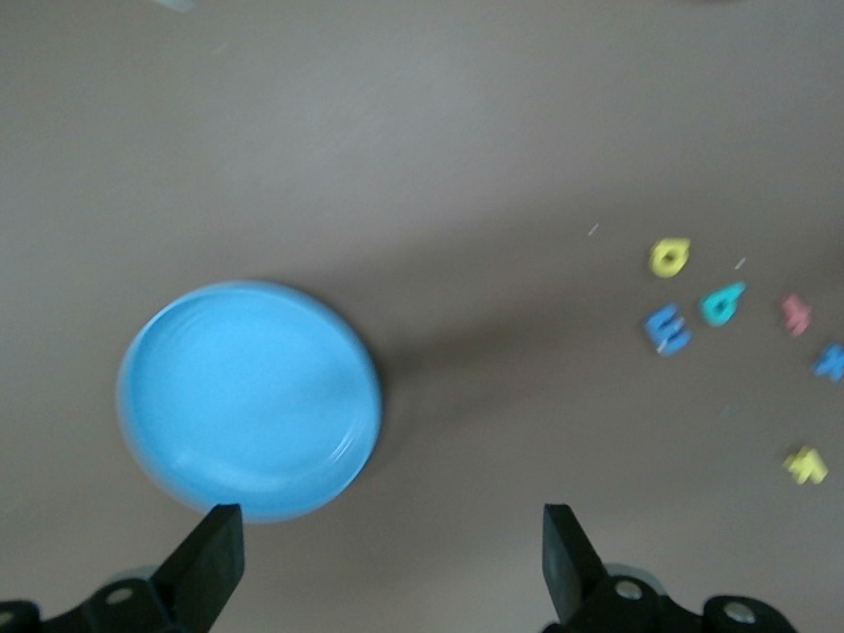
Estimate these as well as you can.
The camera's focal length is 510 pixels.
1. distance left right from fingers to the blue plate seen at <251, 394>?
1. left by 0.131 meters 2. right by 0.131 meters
1
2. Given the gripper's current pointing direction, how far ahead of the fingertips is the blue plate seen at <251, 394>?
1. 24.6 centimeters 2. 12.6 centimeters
1
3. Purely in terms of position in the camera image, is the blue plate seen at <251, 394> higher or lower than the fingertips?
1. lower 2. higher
2
